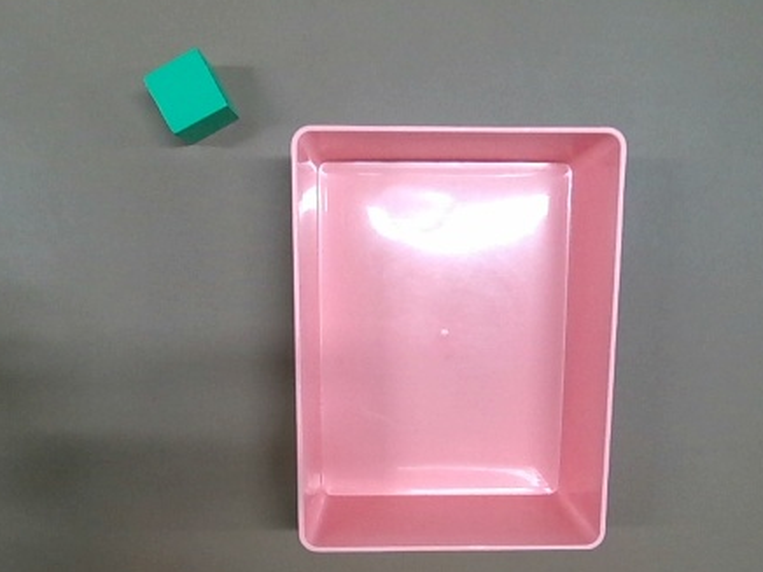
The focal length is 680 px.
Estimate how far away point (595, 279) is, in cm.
54.0
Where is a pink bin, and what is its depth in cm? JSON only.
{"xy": [454, 340], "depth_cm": 60.4}
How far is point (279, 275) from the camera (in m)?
0.59
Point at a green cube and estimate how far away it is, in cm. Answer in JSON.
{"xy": [193, 93], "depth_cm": 52.0}
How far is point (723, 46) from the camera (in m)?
0.56
